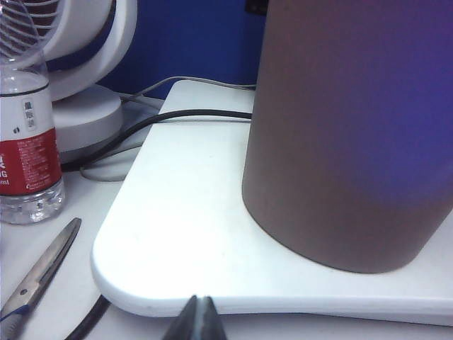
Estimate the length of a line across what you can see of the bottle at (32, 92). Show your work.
Real size ≈ 17.8 cm
Edges: (32, 21), (32, 222)
Apparent size = 222 - 21 = 201 px
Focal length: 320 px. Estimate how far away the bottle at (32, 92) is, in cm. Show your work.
Distance = focal length * real size / apparent size = 320 * 17.8 / 201 = 28.3 cm
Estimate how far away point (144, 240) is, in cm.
23.6
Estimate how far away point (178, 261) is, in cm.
22.5
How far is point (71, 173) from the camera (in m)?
0.390
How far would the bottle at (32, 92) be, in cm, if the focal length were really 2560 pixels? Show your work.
Distance = focal length * real size / apparent size = 2560 * 17.8 / 201 = 226.7 cm
